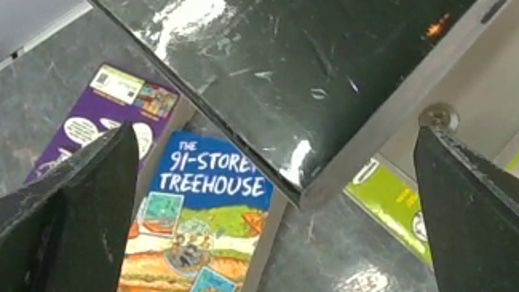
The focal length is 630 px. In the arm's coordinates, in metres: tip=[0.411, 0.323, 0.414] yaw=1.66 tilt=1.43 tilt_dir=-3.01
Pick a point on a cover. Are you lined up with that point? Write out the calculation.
Cover: at (197, 233)
Going straight down, the gripper lands at: (276, 142)
Gap right in the image ≈ -0.194 m
Gap up in the image ≈ 0.098 m, after correcting for the viewing angle (in raw pixels, the point is below the landing spot)
Image right, in the arm's axes = (cos(yaw), sin(yaw)) = (cos(1.66), sin(1.66)) = (-0.089, 0.996)
Image up, in the arm's axes = (-sin(yaw), cos(yaw)) = (-0.996, -0.089)
Move = gap right × image right + gap up × image up = -0.194 × (-0.089, 0.996) + 0.098 × (-0.996, -0.089) = (-0.080, -0.202) m
Goal = tip + move = (0.411, 0.323) + (-0.080, -0.202) = (0.331, 0.121) m
Length of the move = √((-0.080)² + (-0.202)²) = 0.217 m
Lined up (within 0.02 m)? 0.217 ≥ 0.02, so no
